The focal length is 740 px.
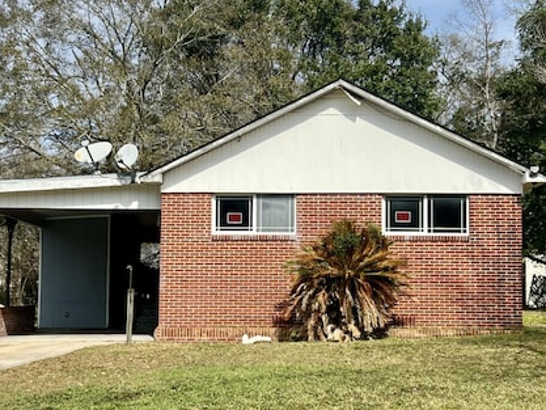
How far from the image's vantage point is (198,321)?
1379cm

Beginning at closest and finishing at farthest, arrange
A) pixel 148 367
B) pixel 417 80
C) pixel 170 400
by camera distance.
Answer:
pixel 170 400
pixel 148 367
pixel 417 80

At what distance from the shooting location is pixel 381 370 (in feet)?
29.5

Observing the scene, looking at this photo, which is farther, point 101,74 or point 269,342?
point 101,74

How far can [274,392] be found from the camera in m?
7.43

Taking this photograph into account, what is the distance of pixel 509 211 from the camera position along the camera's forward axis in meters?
13.9

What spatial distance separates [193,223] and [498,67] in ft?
74.0

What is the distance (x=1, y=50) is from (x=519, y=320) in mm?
21971

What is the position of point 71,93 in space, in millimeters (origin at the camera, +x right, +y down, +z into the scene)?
(-7761, -4282, 28279)

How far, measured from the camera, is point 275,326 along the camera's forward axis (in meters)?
13.7

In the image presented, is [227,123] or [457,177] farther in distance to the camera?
[227,123]

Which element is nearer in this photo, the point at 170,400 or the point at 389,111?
the point at 170,400

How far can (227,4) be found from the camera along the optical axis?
3151cm

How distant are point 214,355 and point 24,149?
791 inches

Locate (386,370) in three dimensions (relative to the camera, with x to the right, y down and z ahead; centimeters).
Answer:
(138, 200, 896)

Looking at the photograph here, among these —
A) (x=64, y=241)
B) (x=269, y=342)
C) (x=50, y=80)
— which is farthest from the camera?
(x=50, y=80)

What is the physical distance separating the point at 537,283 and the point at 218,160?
66.2 feet

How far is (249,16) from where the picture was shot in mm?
32048

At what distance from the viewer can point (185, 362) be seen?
1017 centimetres

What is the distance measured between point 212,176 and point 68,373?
226 inches

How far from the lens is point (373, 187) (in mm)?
13959

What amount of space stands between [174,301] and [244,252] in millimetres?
1612

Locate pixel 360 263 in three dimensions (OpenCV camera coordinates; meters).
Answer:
(1.47, 0.99, 12.45)
